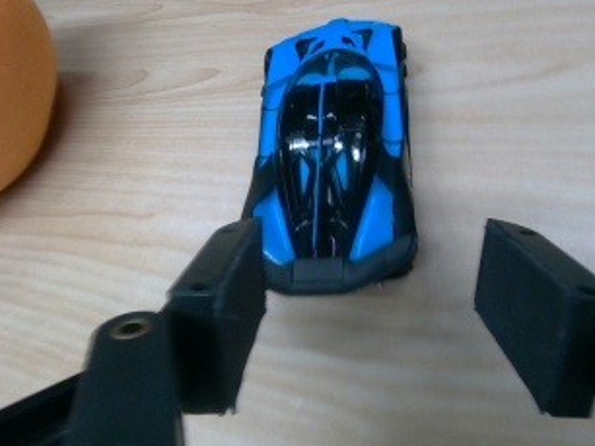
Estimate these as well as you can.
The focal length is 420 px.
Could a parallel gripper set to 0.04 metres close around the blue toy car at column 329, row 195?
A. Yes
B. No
B. No
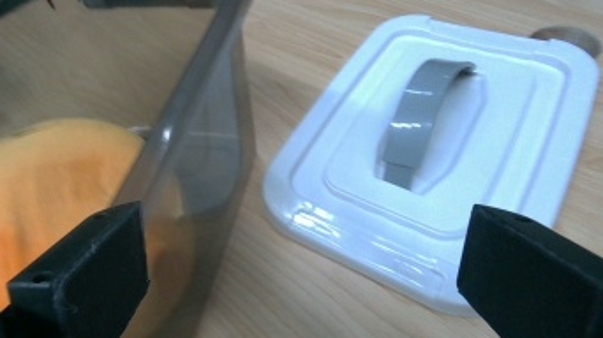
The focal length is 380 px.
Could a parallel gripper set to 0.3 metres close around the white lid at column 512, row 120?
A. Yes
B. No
A. Yes
